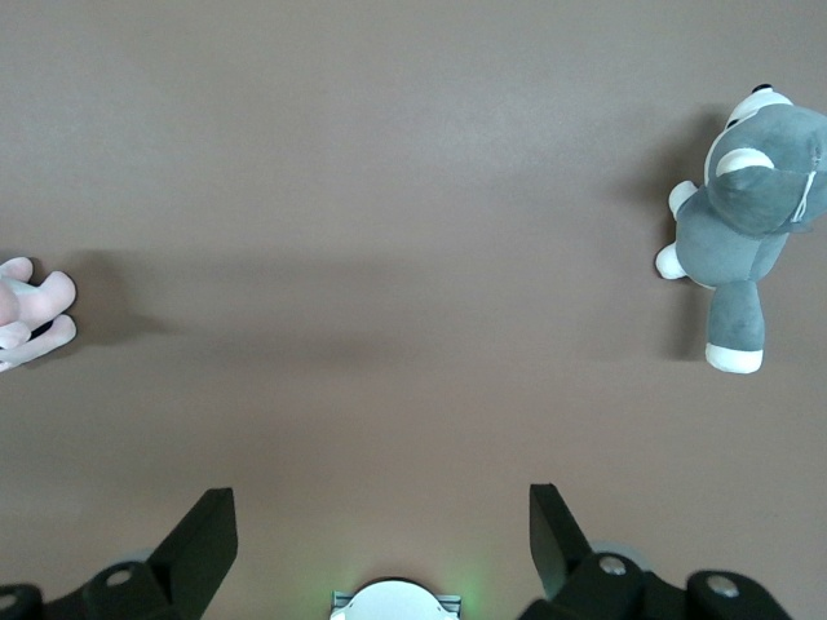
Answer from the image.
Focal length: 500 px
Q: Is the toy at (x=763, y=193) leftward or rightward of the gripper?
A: right
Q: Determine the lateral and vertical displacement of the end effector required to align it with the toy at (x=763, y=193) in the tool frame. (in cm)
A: right: 30.9 cm, then up: 13.0 cm
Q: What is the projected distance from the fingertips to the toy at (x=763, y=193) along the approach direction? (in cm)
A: approx. 27.3 cm
